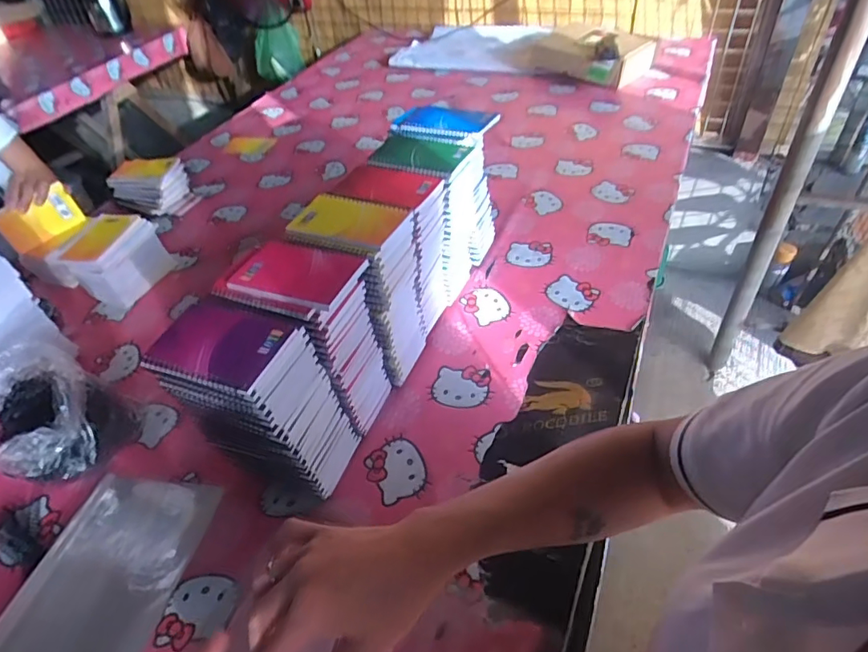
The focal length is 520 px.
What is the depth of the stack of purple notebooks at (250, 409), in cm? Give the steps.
Opposite edges: (184, 310), (344, 471)
True size ≈ 25.4 cm
Apparent size = √((344 - 184)² + (471 - 310)²) = 227 px
Distance = focal length × true size / apparent size = 520 × 25.4 / 227 = 58.2 cm
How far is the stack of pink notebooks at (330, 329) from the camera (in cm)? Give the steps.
Opposite edges: (250, 252), (391, 389)
True size ≈ 24.2 cm
Apparent size = √((391 - 250)² + (389 - 252)²) = 197 px
Distance = focal length × true size / apparent size = 520 × 24.2 / 197 = 63.9 cm
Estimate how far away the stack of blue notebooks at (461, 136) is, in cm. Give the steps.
Opposite edges: (474, 110), (474, 266)
True size ≈ 26.4 cm
Apparent size = 266 - 110 = 156 px
Distance = focal length × true size / apparent size = 520 × 26.4 / 156 = 88.0 cm
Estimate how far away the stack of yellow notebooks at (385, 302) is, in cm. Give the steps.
Opposite edges: (316, 196), (425, 346)
True size ≈ 24.8 cm
Apparent size = √((425 - 316)² + (346 - 196)²) = 185 px
Distance = focal length × true size / apparent size = 520 × 24.8 / 185 = 69.7 cm
